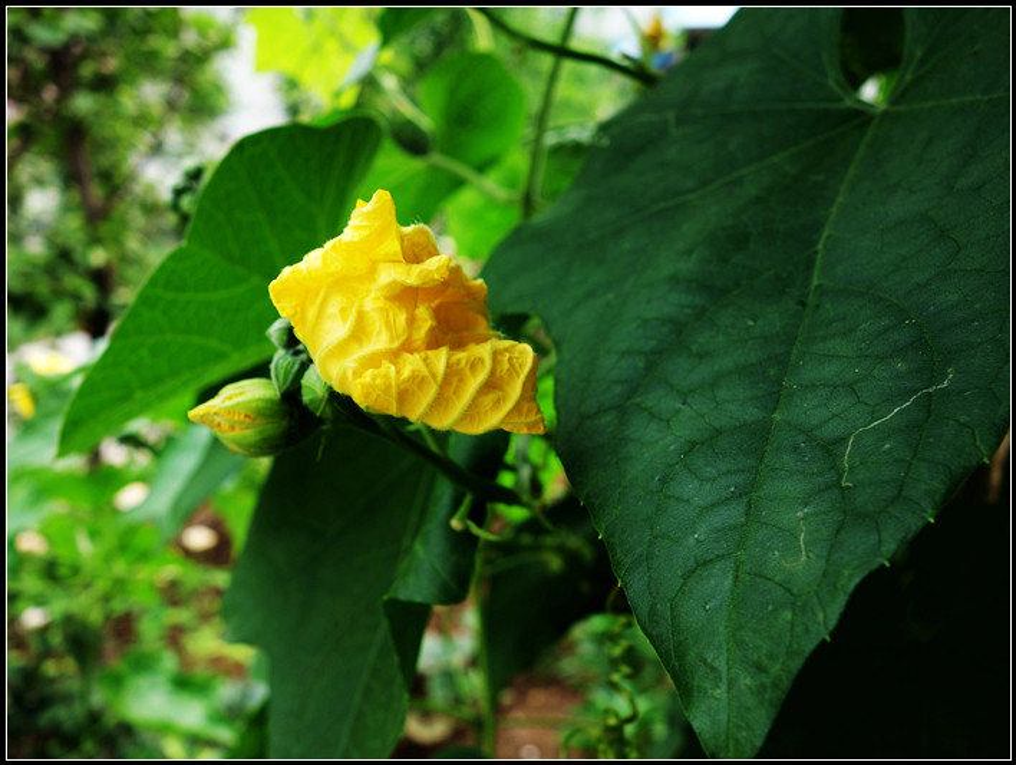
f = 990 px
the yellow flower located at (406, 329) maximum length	5.0 centimeters
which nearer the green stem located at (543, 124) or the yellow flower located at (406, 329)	the yellow flower
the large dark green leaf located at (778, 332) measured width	13.5 centimeters
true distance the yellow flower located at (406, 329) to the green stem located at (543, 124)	16.9 centimeters
